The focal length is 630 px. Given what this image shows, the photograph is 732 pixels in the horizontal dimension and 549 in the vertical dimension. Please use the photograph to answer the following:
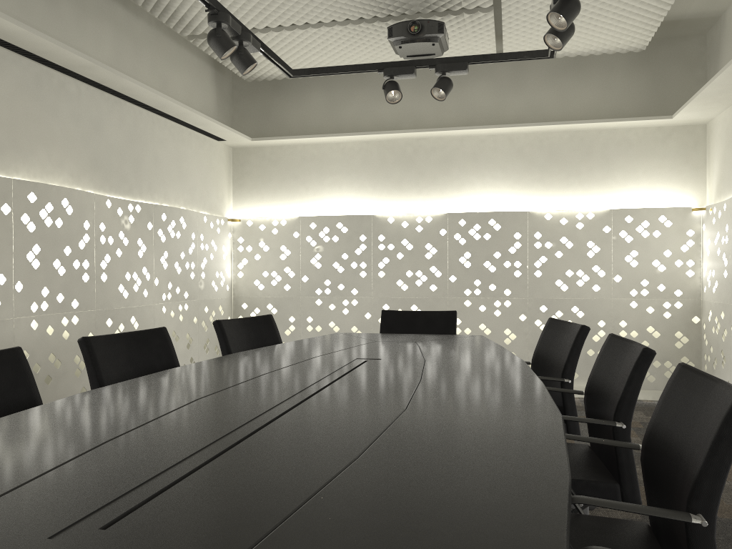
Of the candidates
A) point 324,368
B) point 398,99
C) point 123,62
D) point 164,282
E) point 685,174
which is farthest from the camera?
point 685,174

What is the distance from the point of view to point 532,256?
473 centimetres

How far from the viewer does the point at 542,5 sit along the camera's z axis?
11.9 feet

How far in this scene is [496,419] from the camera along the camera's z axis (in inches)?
53.3

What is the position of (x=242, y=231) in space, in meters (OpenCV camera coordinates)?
(-1.02, -0.36, 5.26)

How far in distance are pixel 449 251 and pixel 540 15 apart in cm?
179

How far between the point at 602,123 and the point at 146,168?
318cm

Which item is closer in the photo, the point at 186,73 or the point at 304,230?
the point at 186,73

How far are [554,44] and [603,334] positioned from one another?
275 cm

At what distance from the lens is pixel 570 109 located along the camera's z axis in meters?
4.80

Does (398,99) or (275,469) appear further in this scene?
(398,99)

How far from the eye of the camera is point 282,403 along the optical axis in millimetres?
1536

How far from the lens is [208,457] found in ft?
3.59

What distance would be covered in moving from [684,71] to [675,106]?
26cm

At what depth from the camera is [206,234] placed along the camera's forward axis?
484 cm

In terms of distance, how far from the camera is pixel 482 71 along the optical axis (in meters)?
4.94

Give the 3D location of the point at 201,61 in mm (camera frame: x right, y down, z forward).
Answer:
(-1265, -1640, 4888)

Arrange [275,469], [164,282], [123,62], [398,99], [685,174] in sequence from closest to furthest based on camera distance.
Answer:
[275,469] → [398,99] → [123,62] → [164,282] → [685,174]

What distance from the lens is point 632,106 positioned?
470 centimetres

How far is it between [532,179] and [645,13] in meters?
1.43

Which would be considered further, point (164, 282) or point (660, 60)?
point (660, 60)

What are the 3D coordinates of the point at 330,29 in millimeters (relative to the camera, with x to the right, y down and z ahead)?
(-224, -1551, 4017)

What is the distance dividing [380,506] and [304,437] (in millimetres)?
380
